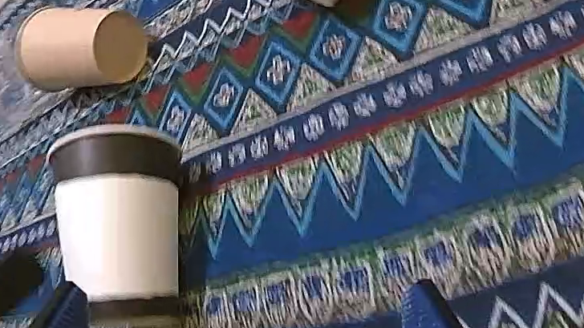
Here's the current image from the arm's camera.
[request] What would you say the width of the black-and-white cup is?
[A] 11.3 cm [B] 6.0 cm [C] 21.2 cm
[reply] [B] 6.0 cm
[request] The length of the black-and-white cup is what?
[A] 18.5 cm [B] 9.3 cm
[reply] [B] 9.3 cm
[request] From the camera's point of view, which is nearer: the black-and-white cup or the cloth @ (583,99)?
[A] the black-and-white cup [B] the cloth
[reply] [B] the cloth
